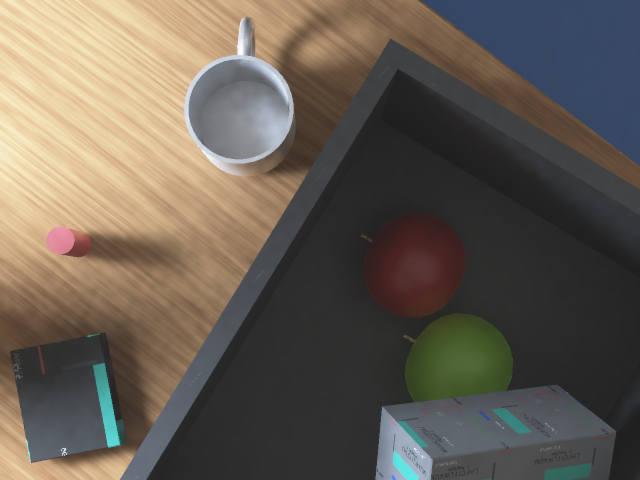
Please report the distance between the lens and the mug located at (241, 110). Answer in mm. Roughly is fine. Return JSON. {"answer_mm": 973}
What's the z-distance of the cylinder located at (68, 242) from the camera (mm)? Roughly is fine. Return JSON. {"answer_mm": 904}
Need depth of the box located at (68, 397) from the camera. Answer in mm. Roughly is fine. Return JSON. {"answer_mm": 939}
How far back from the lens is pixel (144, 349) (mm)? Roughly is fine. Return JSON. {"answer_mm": 968}
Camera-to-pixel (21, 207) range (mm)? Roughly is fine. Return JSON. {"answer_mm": 973}
